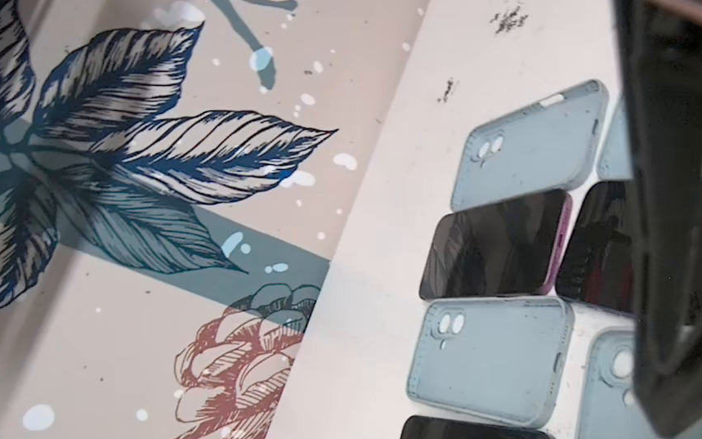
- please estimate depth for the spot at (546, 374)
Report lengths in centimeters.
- Somewhere near 29.7 cm.
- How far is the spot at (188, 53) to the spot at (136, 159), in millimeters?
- Estimated: 117 mm.
